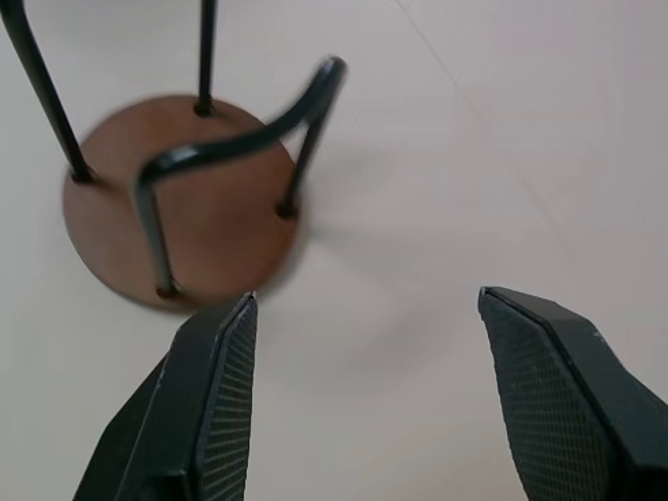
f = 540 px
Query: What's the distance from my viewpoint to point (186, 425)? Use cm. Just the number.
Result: 6.4
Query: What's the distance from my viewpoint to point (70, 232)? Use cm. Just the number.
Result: 21.4
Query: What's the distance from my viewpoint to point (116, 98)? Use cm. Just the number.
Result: 23.3
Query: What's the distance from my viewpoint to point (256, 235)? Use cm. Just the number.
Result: 23.6
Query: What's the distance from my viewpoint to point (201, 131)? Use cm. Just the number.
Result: 23.8
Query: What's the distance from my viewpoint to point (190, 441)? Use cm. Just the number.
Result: 6.2
